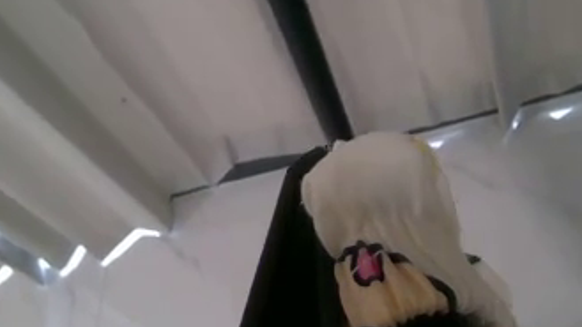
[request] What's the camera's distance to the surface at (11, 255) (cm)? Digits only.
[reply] 154
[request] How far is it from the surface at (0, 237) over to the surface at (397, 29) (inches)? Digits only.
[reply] 44
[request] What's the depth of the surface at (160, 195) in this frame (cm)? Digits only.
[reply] 156
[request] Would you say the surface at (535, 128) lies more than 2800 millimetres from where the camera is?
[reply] nope
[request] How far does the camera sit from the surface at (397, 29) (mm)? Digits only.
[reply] 1278
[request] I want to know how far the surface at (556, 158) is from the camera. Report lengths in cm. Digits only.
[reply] 133
